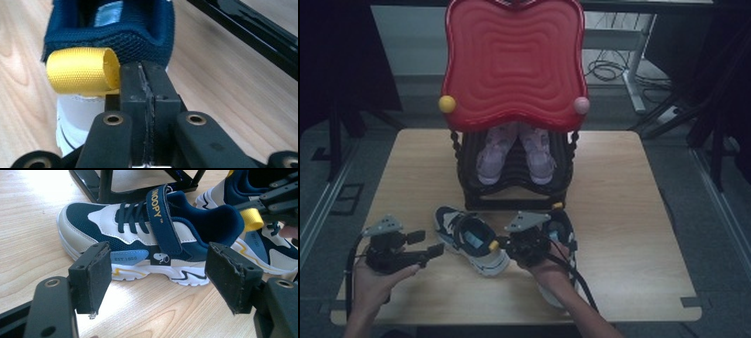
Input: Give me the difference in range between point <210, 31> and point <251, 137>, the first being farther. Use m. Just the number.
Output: 0.049
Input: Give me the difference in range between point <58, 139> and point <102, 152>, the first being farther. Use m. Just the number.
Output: 0.109
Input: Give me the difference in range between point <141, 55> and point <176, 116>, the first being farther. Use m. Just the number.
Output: 0.038
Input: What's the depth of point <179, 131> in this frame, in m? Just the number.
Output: 0.070
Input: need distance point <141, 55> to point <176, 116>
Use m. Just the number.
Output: 0.046
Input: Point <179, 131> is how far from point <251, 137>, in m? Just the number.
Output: 0.134
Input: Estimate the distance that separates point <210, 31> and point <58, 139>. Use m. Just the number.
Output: 0.167
